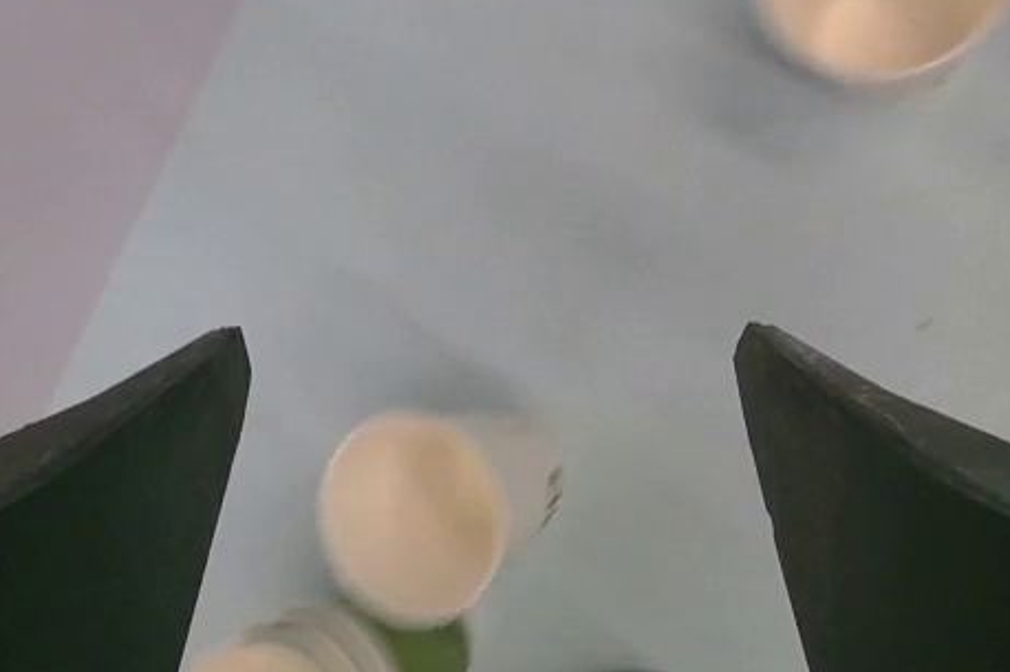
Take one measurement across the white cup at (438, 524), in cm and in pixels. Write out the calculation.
True size ≈ 8.5 cm
Edges: (436, 625), (441, 418)
Apparent size = √((441 - 436)² + (625 - 418)²) = 207 px
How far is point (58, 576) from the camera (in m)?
0.085
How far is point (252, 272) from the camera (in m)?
0.548
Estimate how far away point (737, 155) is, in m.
0.423
